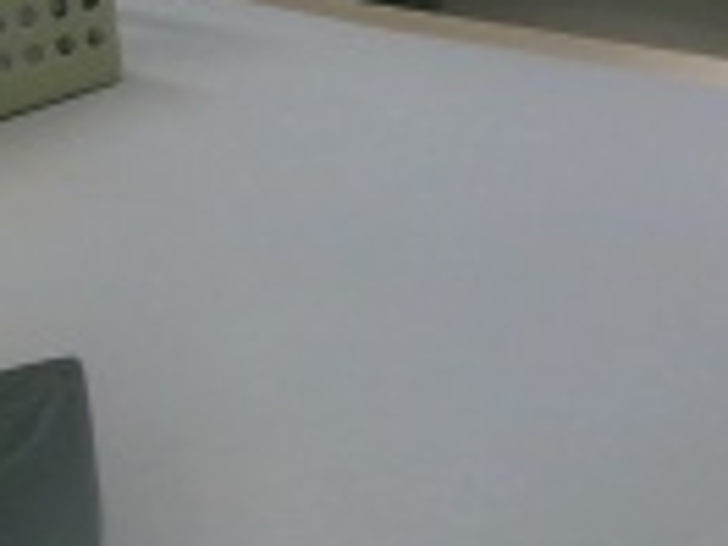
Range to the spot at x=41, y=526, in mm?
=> I'd say 85 mm.
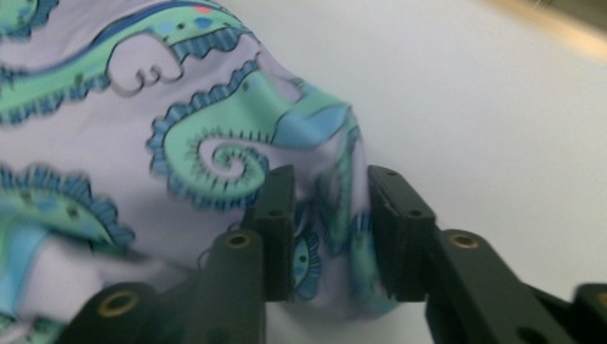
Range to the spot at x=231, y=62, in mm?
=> I'd say 123 mm.
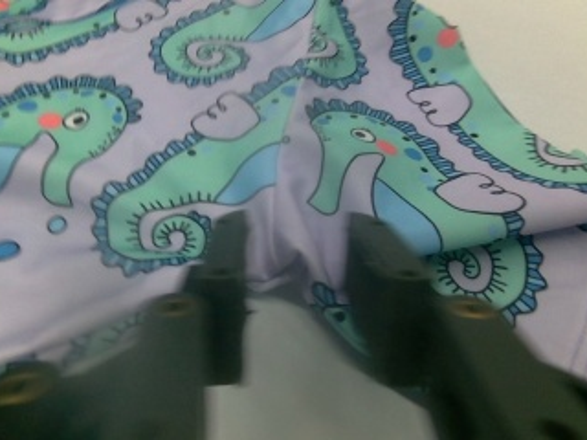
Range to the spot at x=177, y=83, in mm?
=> I'd say 164 mm.
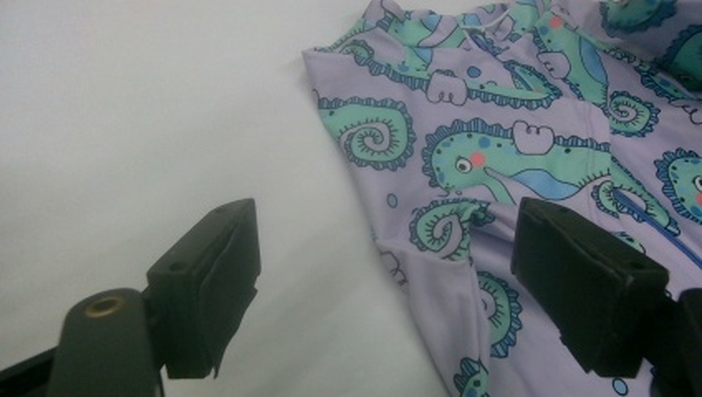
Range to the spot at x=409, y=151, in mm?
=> I'd say 181 mm.
